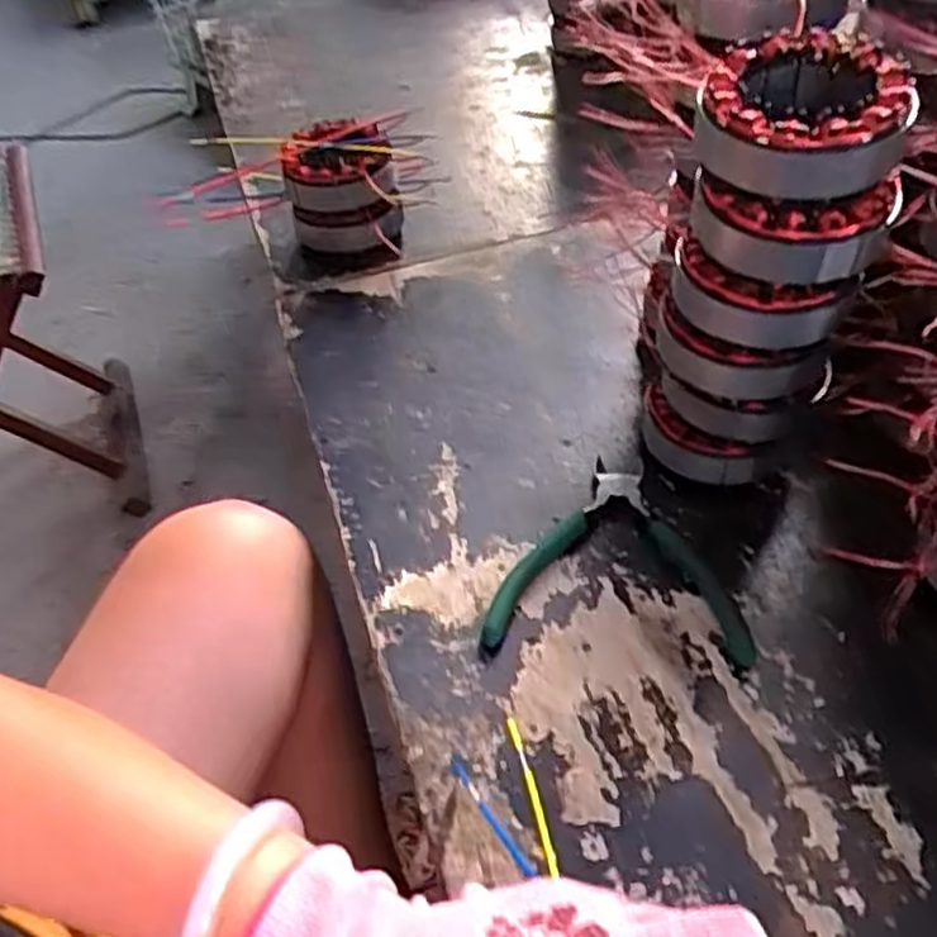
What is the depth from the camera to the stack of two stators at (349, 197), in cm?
73.7
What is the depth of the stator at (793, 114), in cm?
39.8
